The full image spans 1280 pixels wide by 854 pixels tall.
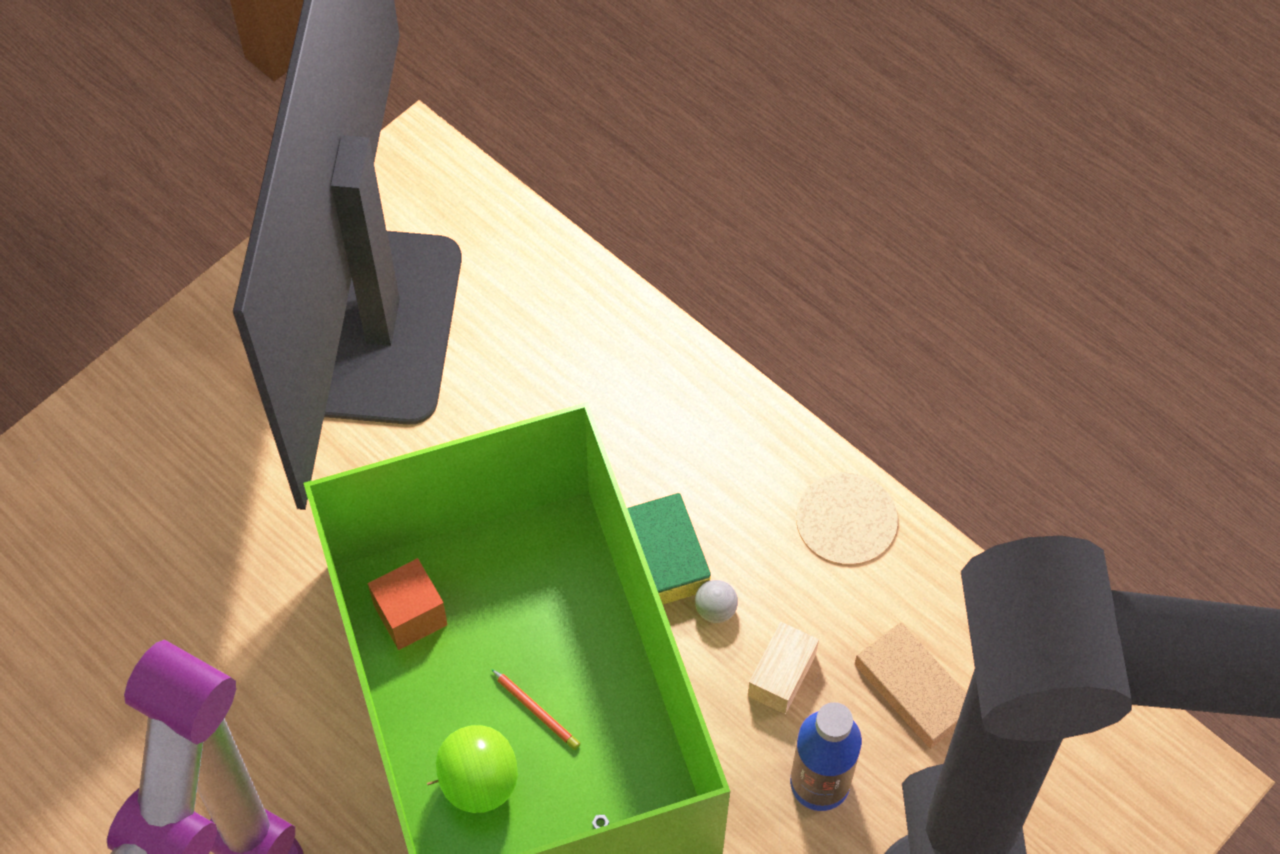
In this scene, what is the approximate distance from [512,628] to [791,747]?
0.280m

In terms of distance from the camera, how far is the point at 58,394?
2039mm

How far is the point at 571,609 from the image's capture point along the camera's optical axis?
1926 mm

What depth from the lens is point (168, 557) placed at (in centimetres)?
195.4

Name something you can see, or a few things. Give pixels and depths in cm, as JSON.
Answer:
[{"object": "ball", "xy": [716, 601], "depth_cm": 189.1}, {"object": "sponge", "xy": [670, 547], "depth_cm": 192.0}]

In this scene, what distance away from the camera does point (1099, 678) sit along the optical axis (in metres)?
1.218

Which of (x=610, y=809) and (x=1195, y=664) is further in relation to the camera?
(x=610, y=809)

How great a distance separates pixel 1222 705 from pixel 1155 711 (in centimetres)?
60.0

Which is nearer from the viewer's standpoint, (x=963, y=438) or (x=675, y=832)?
(x=675, y=832)

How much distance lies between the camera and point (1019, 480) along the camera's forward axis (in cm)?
278.5

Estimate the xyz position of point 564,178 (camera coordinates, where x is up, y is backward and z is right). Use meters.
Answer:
(0.363, -3.023, -0.110)

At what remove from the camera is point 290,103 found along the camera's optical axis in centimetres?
164.3

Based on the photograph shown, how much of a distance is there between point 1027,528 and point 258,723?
48.65 inches

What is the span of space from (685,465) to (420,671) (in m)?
0.326

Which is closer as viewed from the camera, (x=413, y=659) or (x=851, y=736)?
(x=851, y=736)

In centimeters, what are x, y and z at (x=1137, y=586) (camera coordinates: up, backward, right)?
(-20.9, -271.0, 65.2)

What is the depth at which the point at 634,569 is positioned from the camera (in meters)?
1.822

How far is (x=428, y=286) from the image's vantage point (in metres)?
2.088
